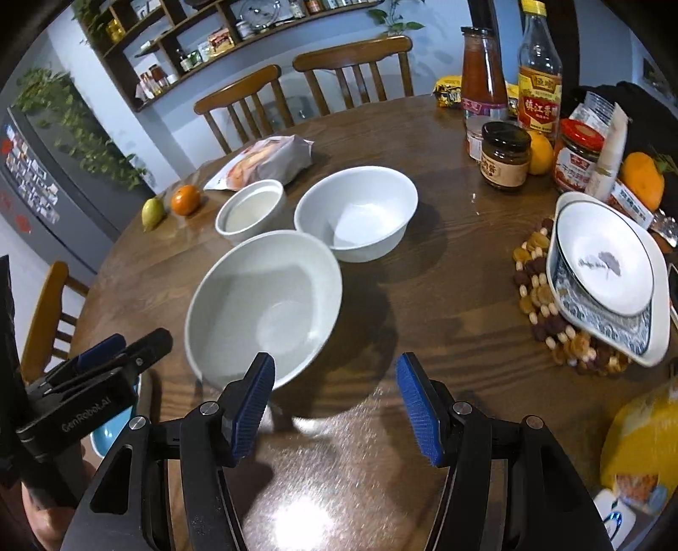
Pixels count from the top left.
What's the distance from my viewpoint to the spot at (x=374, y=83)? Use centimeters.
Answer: That's 75 cm.
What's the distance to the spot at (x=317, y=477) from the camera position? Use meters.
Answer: I'd say 0.16 m.
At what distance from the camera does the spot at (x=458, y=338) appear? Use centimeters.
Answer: It's 19 cm away.
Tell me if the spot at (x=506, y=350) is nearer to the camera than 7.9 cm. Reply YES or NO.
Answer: NO
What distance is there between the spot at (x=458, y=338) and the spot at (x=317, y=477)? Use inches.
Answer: About 6 in, straight-line.
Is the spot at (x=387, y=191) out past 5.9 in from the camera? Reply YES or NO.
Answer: YES
